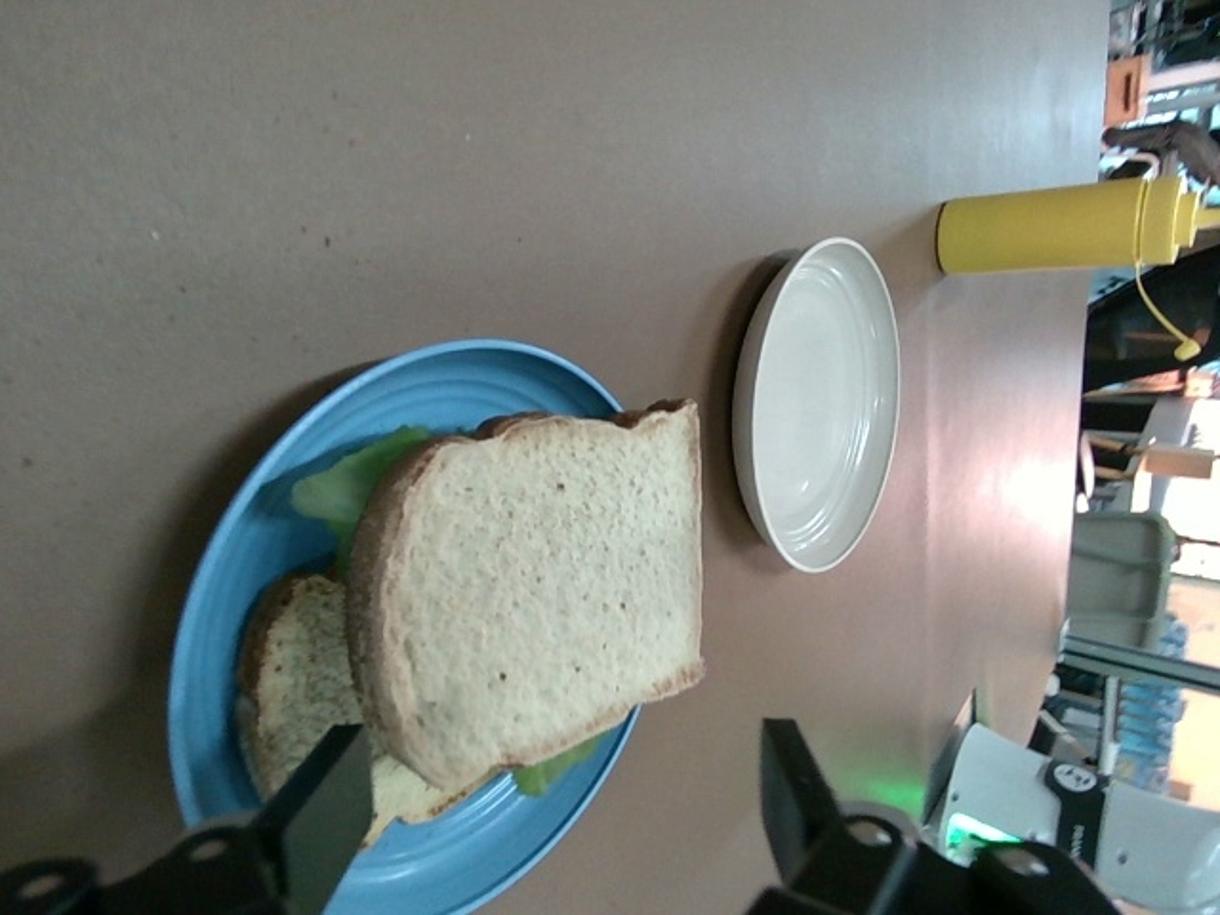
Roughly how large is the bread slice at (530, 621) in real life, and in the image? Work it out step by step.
True size: about 10.0 cm
Opposite edges: (514, 419), (542, 759)
Size in pixels = sqrt((542 - 514)^2 + (759 - 419)^2) = 341 px
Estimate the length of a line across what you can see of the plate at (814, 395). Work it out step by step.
True size: about 19.6 cm
Opposite edges: (816, 244), (816, 570)
Size in pixels = 570 - 244 = 326 px
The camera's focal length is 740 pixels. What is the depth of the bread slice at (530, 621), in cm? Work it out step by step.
Depth = focal length * true size / size in pixels = 740 * 10.0 / 341 = 21.7 cm
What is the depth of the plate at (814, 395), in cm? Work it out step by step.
Depth = focal length * true size / size in pixels = 740 * 19.6 / 326 = 44.5 cm
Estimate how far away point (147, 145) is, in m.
0.183
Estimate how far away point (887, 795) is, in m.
0.685
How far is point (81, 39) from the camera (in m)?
0.171
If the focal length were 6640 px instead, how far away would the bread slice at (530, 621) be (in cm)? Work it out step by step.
Depth = focal length * true size / size in pixels = 6640 * 10.0 / 341 = 194.7 cm
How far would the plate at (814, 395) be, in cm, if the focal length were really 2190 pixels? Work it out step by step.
Depth = focal length * true size / size in pixels = 2190 * 19.6 / 326 = 131.7 cm
